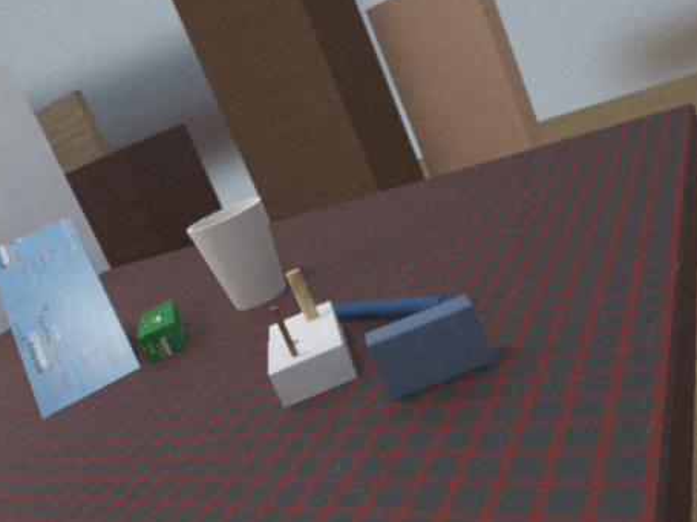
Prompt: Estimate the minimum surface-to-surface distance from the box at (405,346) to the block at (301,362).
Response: 28mm.

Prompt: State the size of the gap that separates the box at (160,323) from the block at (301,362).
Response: 125mm.

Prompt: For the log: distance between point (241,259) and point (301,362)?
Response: 202mm.

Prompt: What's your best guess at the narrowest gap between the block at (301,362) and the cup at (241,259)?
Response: 126mm.

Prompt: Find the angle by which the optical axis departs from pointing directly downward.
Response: 75 degrees.

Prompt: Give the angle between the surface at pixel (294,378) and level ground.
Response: 90 degrees.

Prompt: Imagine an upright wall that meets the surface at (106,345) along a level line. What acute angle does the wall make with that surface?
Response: 47 degrees.

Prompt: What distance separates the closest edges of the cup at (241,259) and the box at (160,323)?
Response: 45mm.

